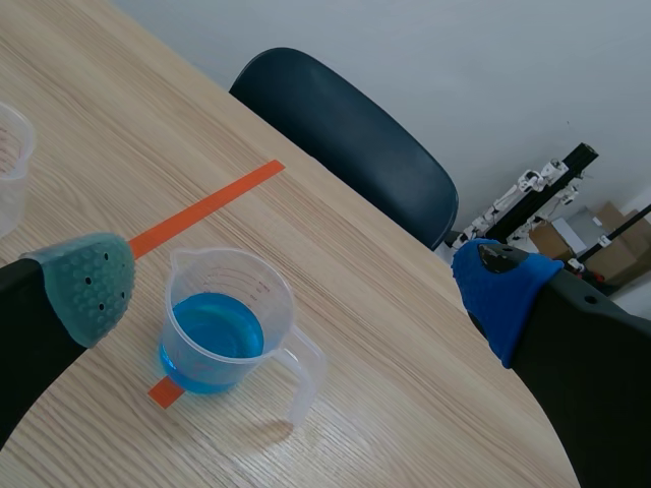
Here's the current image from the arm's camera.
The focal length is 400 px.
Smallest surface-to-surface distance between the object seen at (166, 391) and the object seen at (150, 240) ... 119 millimetres
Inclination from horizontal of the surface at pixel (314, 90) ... 55°
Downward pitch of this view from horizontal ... 41°
